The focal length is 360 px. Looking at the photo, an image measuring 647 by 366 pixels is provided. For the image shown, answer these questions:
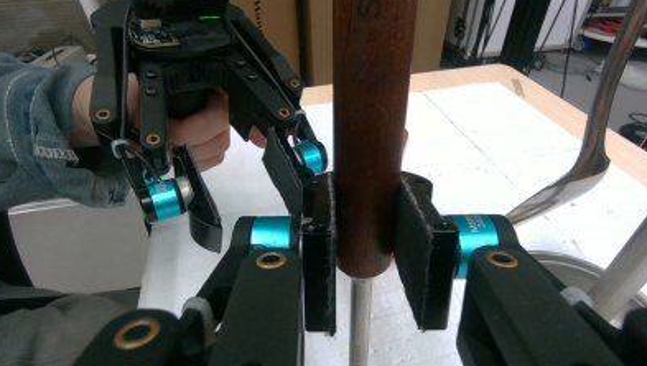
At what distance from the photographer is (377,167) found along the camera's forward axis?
0.088m

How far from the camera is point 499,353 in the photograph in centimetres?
6.4

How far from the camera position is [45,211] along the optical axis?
1334mm

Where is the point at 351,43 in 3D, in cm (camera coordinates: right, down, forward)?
(0.6, -3.0, 7.7)

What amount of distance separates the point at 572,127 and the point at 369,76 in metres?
0.532

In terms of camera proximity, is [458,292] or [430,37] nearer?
[458,292]

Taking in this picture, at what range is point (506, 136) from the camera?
1.479ft

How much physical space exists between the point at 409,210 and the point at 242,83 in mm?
126

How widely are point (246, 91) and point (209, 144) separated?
0.213ft

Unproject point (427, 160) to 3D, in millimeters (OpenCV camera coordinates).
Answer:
(121, -26, 416)

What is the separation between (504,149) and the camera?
430 mm

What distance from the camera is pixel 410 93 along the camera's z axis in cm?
54.7

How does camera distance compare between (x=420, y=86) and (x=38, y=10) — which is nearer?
(x=420, y=86)

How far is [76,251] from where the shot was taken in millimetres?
1183

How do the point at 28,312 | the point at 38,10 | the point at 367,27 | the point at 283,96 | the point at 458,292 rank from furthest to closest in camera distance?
the point at 38,10 → the point at 28,312 → the point at 458,292 → the point at 283,96 → the point at 367,27

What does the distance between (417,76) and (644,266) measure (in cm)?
49.8

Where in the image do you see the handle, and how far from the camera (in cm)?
(372,122), 8.4 cm

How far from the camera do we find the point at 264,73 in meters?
0.189
